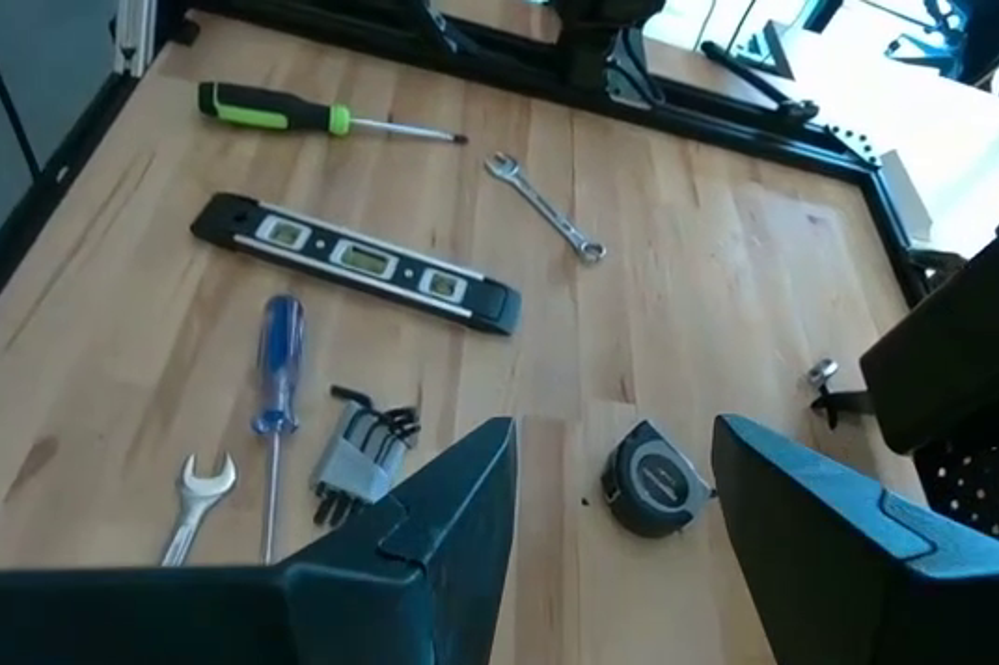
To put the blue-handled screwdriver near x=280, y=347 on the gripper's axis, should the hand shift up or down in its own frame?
down

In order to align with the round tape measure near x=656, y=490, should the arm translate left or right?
right

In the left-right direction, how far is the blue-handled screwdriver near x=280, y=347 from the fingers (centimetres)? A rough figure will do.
left by 18 cm

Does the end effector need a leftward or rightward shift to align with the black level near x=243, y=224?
left

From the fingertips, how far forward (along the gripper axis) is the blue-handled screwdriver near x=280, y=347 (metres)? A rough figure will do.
around 0.24 m

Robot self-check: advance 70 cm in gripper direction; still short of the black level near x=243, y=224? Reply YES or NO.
NO

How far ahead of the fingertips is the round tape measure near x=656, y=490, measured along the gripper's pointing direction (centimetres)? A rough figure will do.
around 22 cm

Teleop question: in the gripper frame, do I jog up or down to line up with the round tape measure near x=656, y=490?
down

